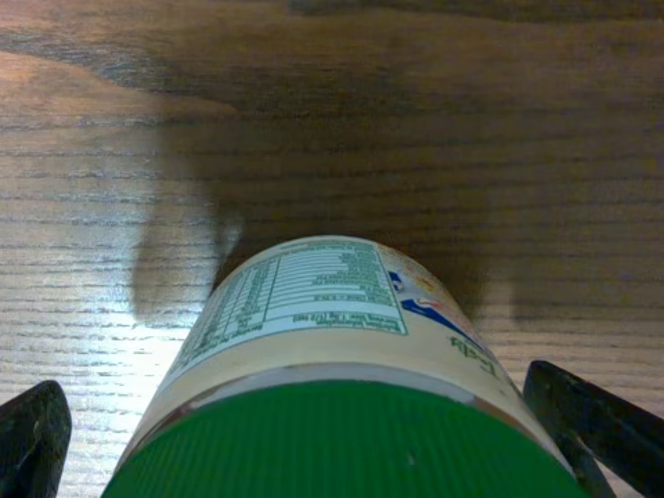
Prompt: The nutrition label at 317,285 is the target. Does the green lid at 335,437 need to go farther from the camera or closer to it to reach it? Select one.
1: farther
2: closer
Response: 1

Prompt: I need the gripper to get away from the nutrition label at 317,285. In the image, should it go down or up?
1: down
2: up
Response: 1

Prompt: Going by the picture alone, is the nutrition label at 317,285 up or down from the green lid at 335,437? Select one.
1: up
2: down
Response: 1

